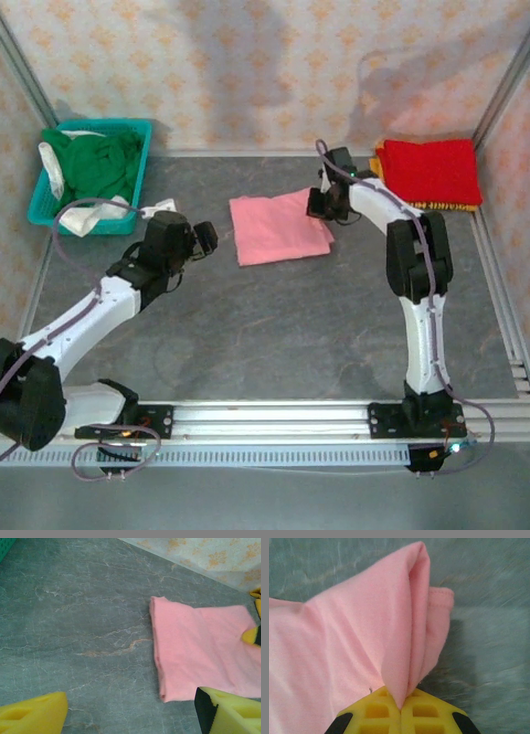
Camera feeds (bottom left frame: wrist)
The fingertips would draw level with the pink shirt near [195, 657] after a forward move of 7.6 inches.
Measured sideways from the fingers, the position of the pink shirt near [195, 657] is 4.9 inches right.
